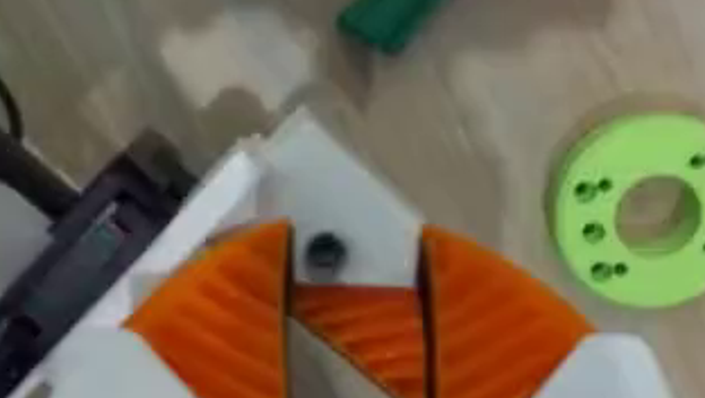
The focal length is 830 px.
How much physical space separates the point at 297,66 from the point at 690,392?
0.248 metres

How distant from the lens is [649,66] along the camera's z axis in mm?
366

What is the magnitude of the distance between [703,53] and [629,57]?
0.107ft

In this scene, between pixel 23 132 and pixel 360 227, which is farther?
pixel 23 132

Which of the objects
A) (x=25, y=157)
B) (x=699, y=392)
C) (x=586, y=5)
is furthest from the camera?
(x=699, y=392)

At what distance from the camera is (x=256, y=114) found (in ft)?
1.211

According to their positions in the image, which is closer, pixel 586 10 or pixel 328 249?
pixel 328 249

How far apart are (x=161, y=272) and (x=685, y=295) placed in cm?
27.0

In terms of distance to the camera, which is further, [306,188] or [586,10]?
[586,10]

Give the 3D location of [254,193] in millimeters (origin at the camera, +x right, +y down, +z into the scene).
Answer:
(-24, -1, 200)

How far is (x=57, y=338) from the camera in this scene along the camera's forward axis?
18.4 centimetres

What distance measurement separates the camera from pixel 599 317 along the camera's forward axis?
39.6 centimetres

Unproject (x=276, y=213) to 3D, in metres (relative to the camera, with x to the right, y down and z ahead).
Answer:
(-0.019, 0.004, 0.208)

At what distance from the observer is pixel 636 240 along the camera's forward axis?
382 mm

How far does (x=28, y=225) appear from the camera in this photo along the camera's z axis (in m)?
0.180

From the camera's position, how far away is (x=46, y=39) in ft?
1.184

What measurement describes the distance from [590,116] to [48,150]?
0.800 ft

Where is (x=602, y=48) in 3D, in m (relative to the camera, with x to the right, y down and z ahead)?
(0.109, -0.065, 0.363)

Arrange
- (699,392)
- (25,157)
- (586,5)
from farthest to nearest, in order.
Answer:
(699,392), (586,5), (25,157)

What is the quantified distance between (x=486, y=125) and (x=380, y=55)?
0.187ft

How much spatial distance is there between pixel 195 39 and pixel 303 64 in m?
0.048

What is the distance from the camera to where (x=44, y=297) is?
182mm

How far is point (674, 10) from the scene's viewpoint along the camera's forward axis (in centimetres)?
36.0
